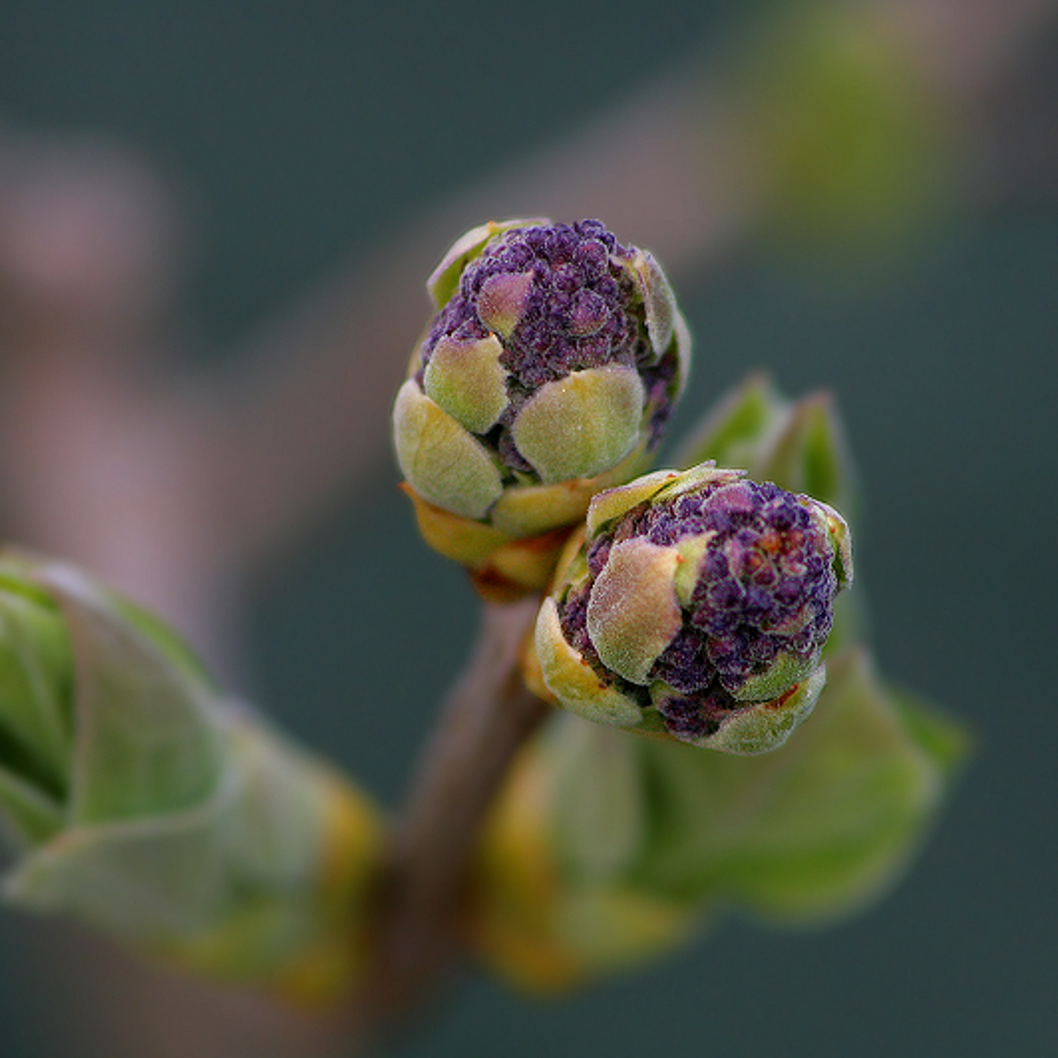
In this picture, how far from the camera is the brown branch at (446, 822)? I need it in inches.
About 3 in.

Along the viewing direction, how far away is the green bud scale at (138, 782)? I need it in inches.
Its depth is about 3 in.

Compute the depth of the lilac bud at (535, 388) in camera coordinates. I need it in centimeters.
Approximately 7 cm.

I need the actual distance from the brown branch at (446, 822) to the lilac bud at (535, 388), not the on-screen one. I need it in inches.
Best guess: 1 in.

